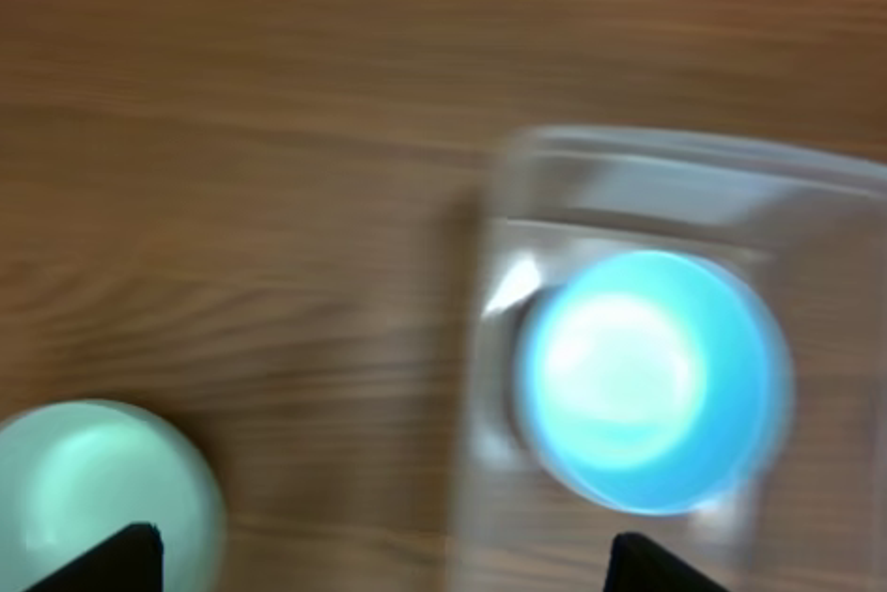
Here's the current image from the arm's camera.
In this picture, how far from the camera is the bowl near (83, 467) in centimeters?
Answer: 31.7 centimetres.
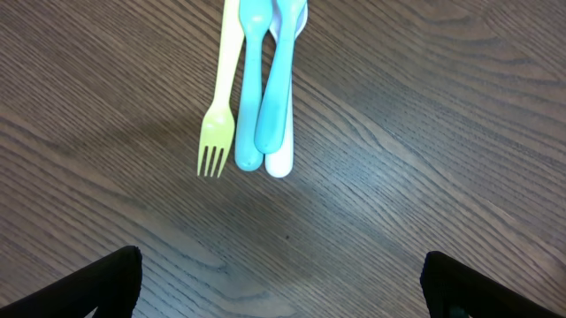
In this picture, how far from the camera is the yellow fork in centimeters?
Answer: 22.3 centimetres.
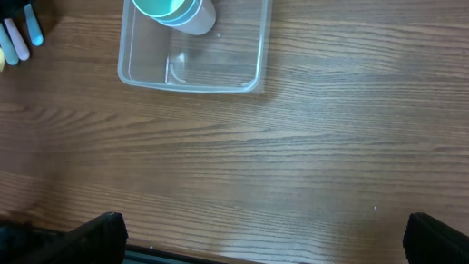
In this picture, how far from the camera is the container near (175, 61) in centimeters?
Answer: 46.3 centimetres.
